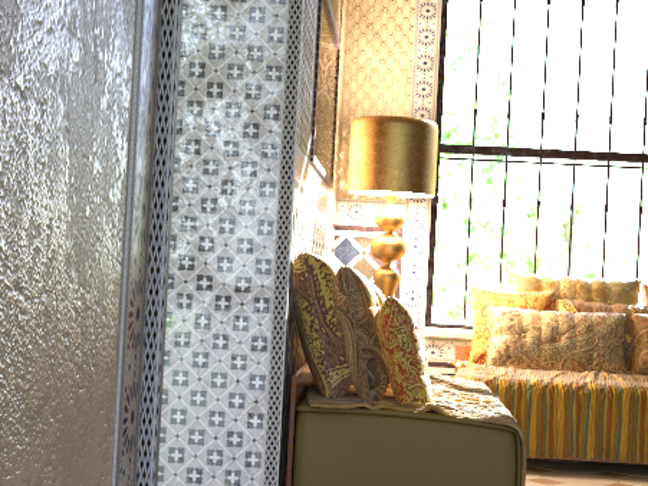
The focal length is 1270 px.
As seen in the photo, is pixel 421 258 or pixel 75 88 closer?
pixel 75 88

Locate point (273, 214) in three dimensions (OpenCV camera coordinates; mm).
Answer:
(-257, -142, 6532)

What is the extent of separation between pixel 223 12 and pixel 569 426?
500 centimetres

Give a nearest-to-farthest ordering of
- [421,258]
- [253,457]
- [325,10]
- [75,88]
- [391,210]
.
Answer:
[75,88]
[253,457]
[325,10]
[391,210]
[421,258]

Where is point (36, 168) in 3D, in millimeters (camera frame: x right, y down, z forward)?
(-467, -120, 2086)

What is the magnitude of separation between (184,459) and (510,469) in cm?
175

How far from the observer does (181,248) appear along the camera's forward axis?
6.55m

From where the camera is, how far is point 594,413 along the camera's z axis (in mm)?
10020

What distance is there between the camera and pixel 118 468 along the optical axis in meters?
2.79

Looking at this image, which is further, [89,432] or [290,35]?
[290,35]

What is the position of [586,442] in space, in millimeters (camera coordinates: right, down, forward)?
(2083, 1577, 9992)

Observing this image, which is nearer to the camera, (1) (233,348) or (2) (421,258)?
(1) (233,348)

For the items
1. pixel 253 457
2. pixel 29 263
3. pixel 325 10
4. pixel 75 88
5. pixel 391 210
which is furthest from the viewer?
pixel 391 210

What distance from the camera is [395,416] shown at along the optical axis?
684 cm

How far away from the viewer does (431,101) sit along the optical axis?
11506 millimetres

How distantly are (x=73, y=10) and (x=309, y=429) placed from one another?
4.82 m

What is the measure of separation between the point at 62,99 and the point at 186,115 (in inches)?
172

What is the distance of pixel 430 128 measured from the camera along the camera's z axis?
10507 millimetres

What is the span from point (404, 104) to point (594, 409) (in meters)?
3.29

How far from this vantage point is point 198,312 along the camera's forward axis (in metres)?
6.54

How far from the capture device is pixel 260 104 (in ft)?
21.5

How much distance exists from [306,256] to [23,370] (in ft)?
16.6

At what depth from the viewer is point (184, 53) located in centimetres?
658
